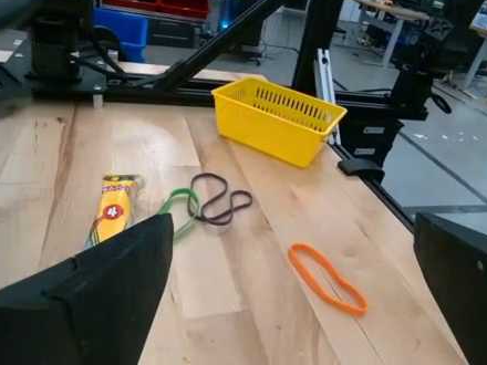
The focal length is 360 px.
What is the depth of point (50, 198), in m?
0.305
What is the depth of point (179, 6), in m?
3.352
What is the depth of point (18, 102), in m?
0.189
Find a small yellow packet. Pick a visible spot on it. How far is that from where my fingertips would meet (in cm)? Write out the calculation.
Where the fingertips would meet: at (297, 231), depth ~ 11.0 cm
Small yellow packet: at (120, 188), depth ~ 28.9 cm
Forward = object depth - fingertip depth = 28.9 - 11.0 = 17.9 cm
Right of the fingertips ~ -12.6 cm
Down from the fingertips ~ -0.3 cm
Distance = sqrt(forward**2 + right**2 + down**2) = sqrt(17.9**2 + (-12.6)**2 + (-0.3)**2) = 21.9 cm
